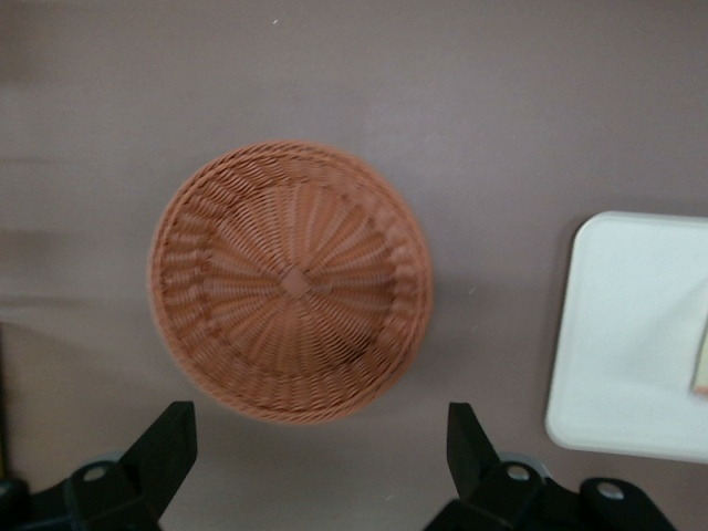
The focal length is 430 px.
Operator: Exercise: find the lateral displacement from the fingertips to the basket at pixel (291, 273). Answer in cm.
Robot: 5.9 cm to the left
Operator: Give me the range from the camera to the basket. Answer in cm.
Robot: approximately 47.6 cm
